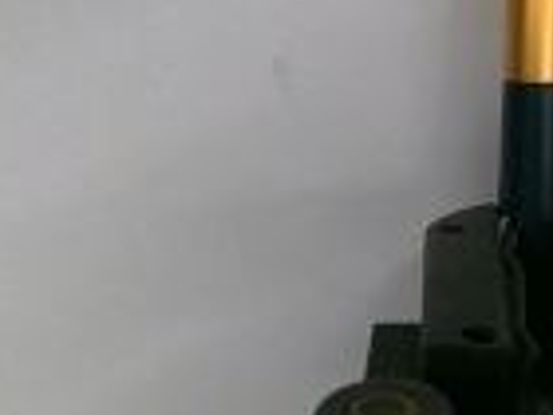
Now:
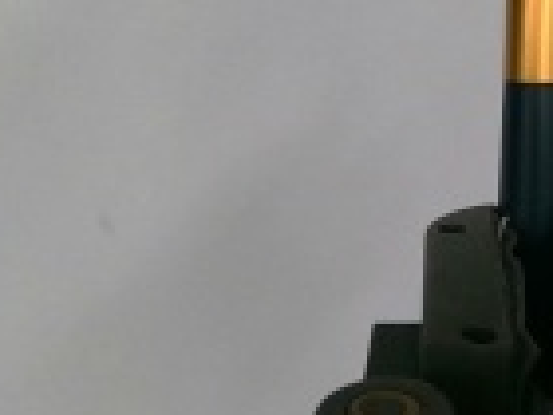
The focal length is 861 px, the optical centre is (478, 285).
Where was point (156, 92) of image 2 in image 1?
out of view
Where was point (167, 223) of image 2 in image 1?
[394, 102]
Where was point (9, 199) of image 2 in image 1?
out of view
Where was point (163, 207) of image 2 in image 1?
[398, 75]
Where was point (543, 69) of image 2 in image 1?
moved
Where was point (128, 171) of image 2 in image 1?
out of view
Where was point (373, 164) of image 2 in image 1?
out of view
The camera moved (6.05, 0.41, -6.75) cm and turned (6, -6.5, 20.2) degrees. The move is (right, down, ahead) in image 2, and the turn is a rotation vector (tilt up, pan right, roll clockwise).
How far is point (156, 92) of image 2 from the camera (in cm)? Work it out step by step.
Match in image 1: out of view, so can't triangulate
Estimated depth ~ 17.3 cm
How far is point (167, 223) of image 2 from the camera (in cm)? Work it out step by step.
Match in image 1: (394, 102)
Lens distortion: small
Without the rotation = (394, 102) rotated by (-6, 6.5, -20.2) degrees = (449, 216)
Parallax in x = 449 - 167 = 282 px
Pixels from centre = 449 - 478 = -29 px
Depth = (focal length * move right - pixels from centre * move ahead) / parallax = (861 * 6.05 - (-29) * (-6.75)) / 282 = (5209.05 - 195.75) / 282 = 5013.3 / 282 = 17.8 cm
